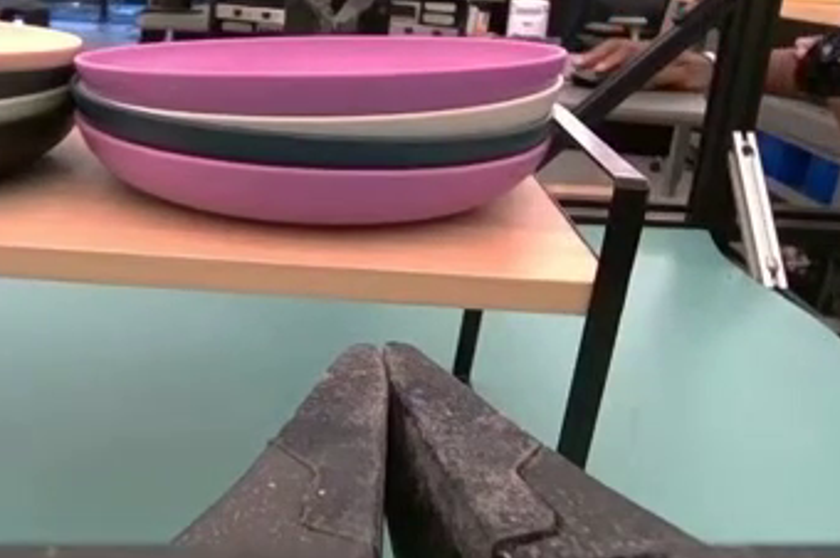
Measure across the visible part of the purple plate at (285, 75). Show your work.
True span ≈ 16.5 cm
Edge pixels: (82, 75), (559, 75)
Span in pixels = 559 - 82 = 477 px
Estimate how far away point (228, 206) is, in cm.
25.9
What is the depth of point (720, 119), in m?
0.71
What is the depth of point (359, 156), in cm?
24.6
